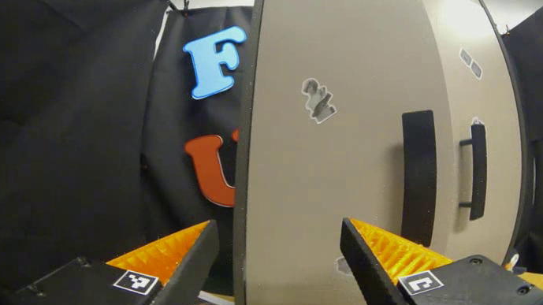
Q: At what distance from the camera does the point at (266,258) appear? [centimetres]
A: It's roughly 31 cm from the lens.
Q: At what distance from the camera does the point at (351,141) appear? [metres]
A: About 0.29 m.
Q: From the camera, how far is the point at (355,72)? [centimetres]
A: Roughly 28 cm.
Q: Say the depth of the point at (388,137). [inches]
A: About 11 in.
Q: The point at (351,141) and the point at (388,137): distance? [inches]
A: Close to 2 in.
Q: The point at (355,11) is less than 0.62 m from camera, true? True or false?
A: True.
